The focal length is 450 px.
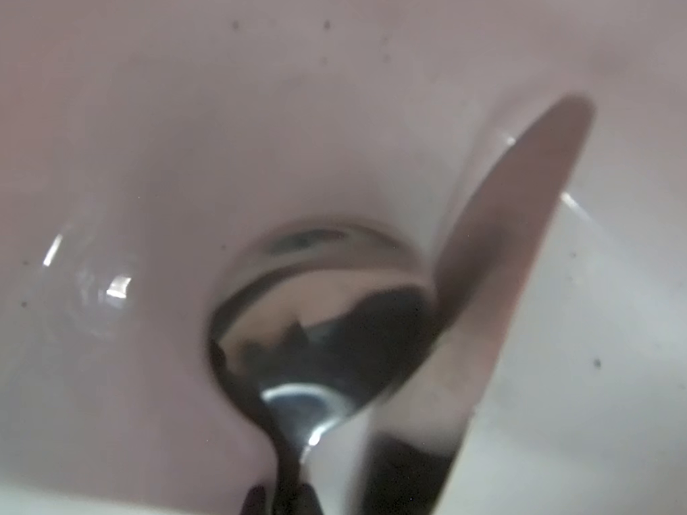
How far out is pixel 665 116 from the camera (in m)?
0.074

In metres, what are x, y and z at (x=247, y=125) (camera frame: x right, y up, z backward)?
(-0.015, 0.018, -0.065)

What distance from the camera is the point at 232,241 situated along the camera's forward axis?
0.072 m

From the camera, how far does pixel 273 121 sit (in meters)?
0.066

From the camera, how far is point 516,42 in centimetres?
6.7

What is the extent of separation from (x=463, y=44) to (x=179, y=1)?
0.040 m

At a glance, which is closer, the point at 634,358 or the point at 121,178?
the point at 121,178

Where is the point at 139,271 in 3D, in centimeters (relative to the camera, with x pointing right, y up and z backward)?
(-3.4, -0.2, -7.1)

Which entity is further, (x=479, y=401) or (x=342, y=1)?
(x=479, y=401)

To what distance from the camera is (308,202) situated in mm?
71

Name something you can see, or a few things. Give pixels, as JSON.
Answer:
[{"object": "spoon", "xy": [319, 316]}, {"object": "knife", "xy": [495, 280]}]

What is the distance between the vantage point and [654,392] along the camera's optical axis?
0.095 meters

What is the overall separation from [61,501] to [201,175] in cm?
7.1

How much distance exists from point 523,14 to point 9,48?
0.233 ft

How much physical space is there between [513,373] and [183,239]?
0.064 m

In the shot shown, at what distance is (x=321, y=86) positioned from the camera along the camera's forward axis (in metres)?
0.065

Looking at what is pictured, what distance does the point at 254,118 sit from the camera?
0.065m
